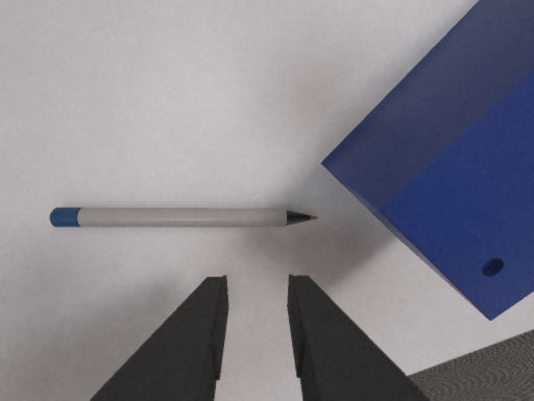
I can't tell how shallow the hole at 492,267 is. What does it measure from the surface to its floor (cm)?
around 0.4 cm
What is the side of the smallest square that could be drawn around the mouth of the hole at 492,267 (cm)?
around 0.7 cm
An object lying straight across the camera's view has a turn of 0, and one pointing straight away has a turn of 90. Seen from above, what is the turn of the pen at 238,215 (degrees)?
around 2°
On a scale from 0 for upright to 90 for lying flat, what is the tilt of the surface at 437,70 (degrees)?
around 0°
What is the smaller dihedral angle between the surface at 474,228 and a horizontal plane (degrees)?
around 0°
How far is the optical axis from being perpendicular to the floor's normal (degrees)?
around 69°
